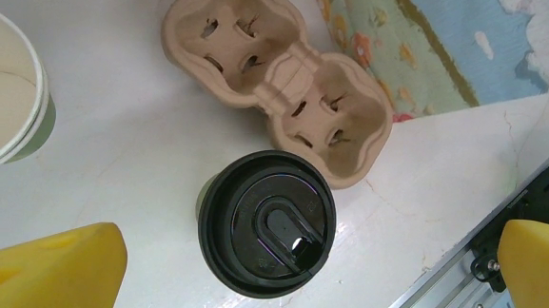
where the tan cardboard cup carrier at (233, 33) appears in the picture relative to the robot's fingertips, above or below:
above
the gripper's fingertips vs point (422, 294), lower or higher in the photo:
higher
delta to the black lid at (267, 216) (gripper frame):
left: 0.024 m, down: 0.083 m and forward: 0.099 m
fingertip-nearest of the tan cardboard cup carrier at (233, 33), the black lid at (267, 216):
the black lid
